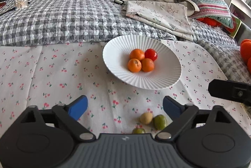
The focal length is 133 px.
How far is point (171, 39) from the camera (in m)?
0.48
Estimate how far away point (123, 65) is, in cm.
35.1
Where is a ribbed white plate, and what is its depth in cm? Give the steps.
Pixel: (120, 57)
Edge pixels: (103, 48), (180, 75)
Size in the image = √((180 - 103)² + (75 - 48)²) = 82 px
Actual size ≈ 21.6 cm
Distance from the camera = focal length · actual size / size in the image = 133 · 21.6 / 82 = 35.0 cm
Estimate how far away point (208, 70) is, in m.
0.40
